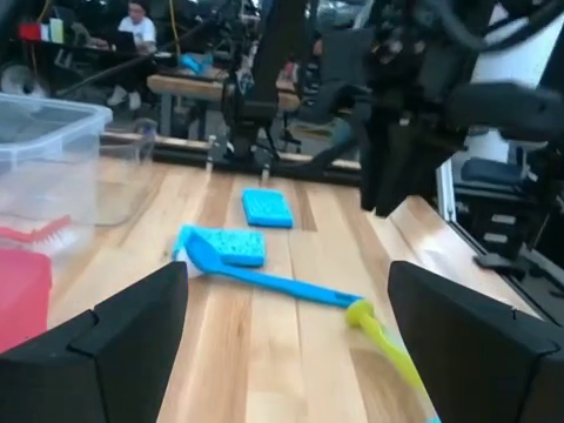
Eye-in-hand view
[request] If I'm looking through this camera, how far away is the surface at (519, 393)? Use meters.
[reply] 0.064 meters
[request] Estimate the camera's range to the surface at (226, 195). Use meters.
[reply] 0.613 meters
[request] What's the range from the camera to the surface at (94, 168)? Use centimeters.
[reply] 39.4 centimeters
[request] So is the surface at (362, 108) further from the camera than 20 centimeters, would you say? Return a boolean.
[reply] true
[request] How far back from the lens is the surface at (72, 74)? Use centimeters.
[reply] 373.1 centimeters
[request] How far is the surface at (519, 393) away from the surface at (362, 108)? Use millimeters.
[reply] 247 millimeters
